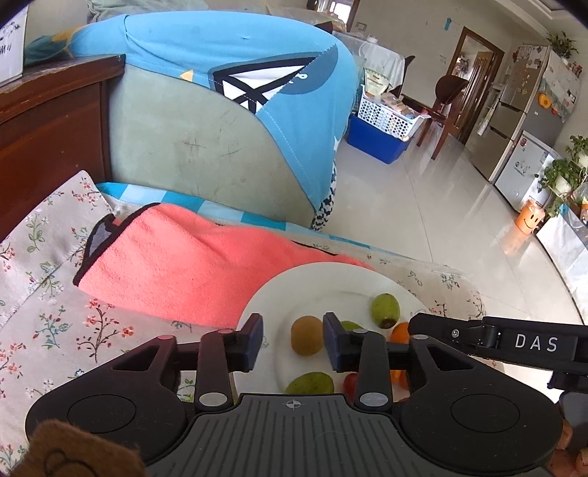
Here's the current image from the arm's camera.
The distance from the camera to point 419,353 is 8.1 centimetres.
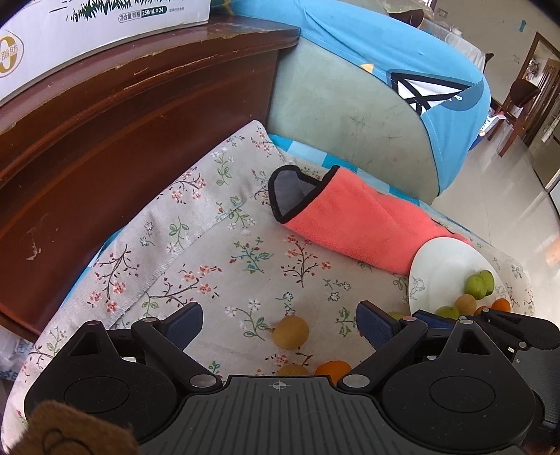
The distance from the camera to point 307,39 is 29.8 centimetres.
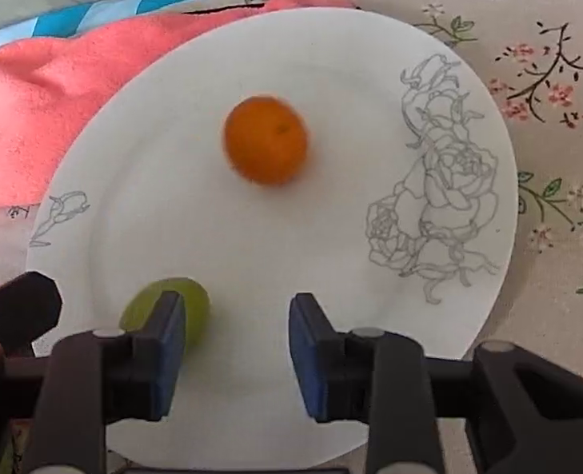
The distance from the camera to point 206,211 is 24.7 centimetres.
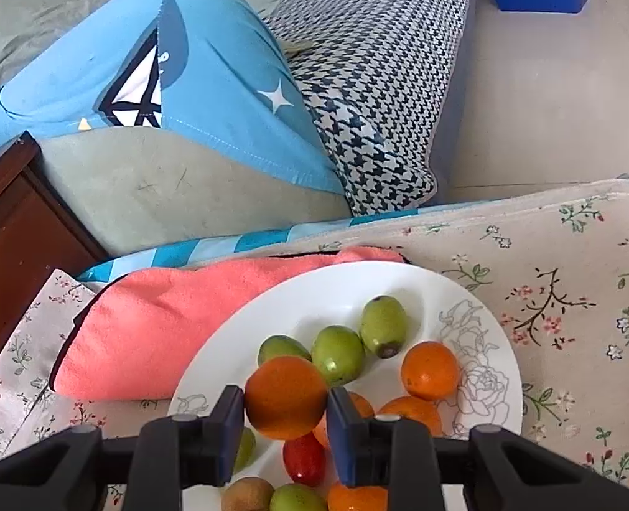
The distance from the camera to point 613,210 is 26.5 centimetres.
